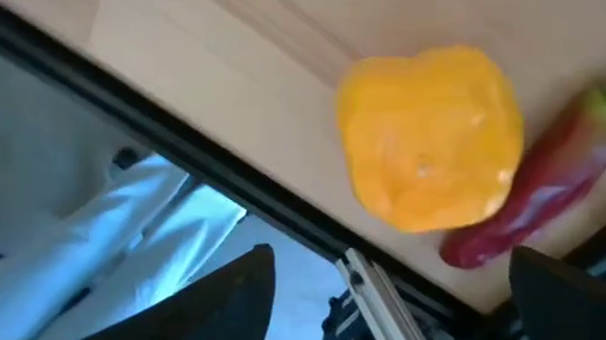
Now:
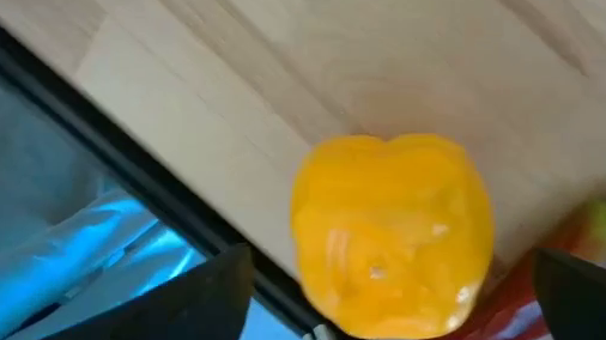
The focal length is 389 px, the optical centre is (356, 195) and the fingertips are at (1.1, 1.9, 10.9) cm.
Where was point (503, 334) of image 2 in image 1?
[517, 223]
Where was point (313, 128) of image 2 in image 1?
[324, 65]
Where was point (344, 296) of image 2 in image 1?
[393, 196]
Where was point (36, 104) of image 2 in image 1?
[50, 75]
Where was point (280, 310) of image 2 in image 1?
[312, 241]
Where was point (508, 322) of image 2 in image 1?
[521, 211]
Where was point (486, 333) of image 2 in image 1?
[502, 224]
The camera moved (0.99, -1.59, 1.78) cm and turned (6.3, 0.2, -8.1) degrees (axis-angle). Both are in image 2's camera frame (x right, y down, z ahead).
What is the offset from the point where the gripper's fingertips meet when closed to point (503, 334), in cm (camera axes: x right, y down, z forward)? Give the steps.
In image 1: (517, 223)
Lens distortion: small
Without the rotation = (517, 223) rotated by (-6.3, -0.2, 8.1) degrees = (510, 289)
Shift in y = 289 - 334 = -45 px
Pixels from centre = 289 - 195 = 94 px
Depth = (focal length * move down - pixels from centre * move ahead) / shift = (389 * (-1.59) - 94 * 1.78) / (-45) = (-618.51 - 167.32) / (-45) = -785.83 / (-45) = 17.5 cm
Right of the camera = (x - centre x) * depth / focal length = (503 - 356) * 17.5 / 389 = 6.6 cm
Down from the camera = (y - centre y) * depth / focal length = (334 - 195) * 17.5 / 389 = 6.3 cm
From the fingertips = (right, down, depth) - fingertips = (6.6, 6.3, 17.5) - (1.1, 1.9, 10.9) = (5.5, 4.4, 6.6) cm
Is that point where the fingertips would close? no
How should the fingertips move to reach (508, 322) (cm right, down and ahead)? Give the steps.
In image 1: (521, 211)
Lens distortion: small
Without the rotation = (521, 211) rotated by (-6.3, -0.2, 8.1) degrees = (515, 277)
Shift in y = 277 - 322 = -45 px
Pixels from centre = 277 - 195 = 82 px
Depth = (focal length * move down - pixels from centre * move ahead) / shift = (389 * (-1.59) - 82 * 1.78) / (-45) = (-618.51 - 145.96) / (-45) = -764.47 / (-45) = 17.0 cm
Right of the camera = (x - centre x) * depth / focal length = (508 - 356) * 17.0 / 389 = 6.6 cm
Down from the camera = (y - centre y) * depth / focal length = (322 - 195) * 17.0 / 389 = 5.6 cm
From the fingertips = (right, down, depth) - fingertips = (6.6, 5.6, 17.0) - (1.1, 1.9, 10.9) = (5.5, 3.7, 6.1) cm
Is that point where the fingertips would close? no
